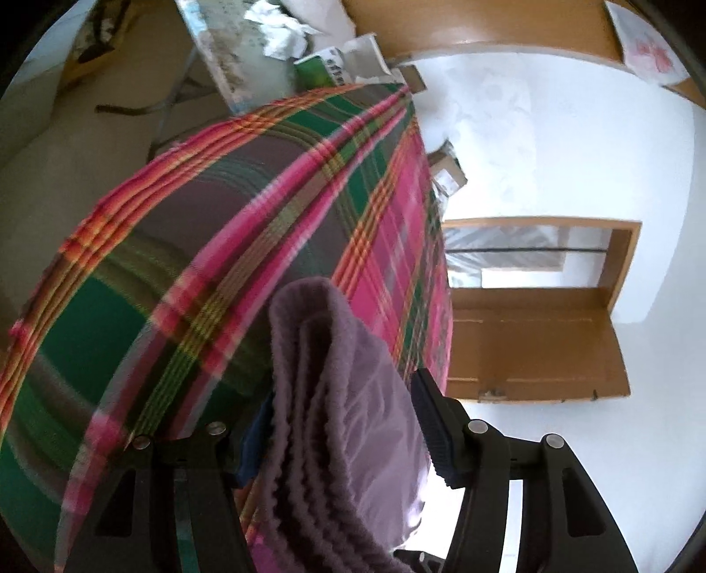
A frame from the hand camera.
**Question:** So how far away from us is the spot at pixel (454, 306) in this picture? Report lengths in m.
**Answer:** 2.140 metres

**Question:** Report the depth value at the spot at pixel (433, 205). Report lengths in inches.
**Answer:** 23.1 inches

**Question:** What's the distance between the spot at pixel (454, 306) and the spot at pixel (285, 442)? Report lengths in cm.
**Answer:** 223.5 centimetres

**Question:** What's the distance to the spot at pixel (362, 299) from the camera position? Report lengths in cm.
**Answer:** 22.4 centimetres

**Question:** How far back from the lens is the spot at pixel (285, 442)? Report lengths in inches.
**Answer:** 3.5 inches

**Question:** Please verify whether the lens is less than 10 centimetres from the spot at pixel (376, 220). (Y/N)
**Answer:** N

